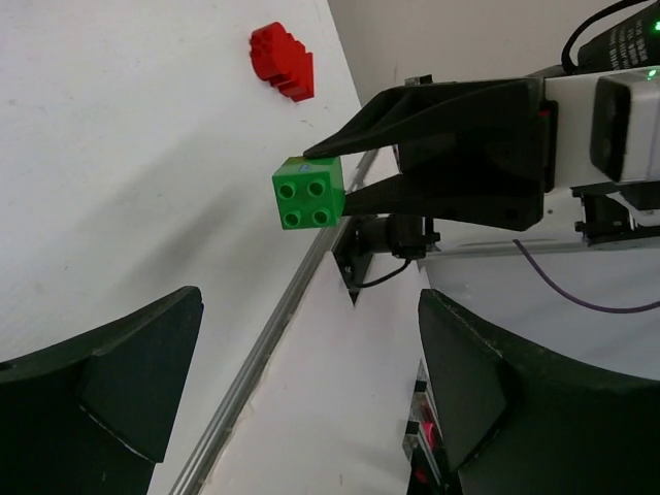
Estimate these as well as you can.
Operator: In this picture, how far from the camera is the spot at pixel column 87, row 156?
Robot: approx. 11.8 inches
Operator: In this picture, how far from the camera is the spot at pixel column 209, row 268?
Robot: approx. 15.9 inches
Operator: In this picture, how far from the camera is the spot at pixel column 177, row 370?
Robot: approx. 5.1 inches
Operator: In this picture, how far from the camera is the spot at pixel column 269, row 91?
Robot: approx. 20.3 inches
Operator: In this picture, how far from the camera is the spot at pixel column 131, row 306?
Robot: approx. 12.8 inches
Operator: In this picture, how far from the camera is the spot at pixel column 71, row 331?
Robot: approx. 11.1 inches
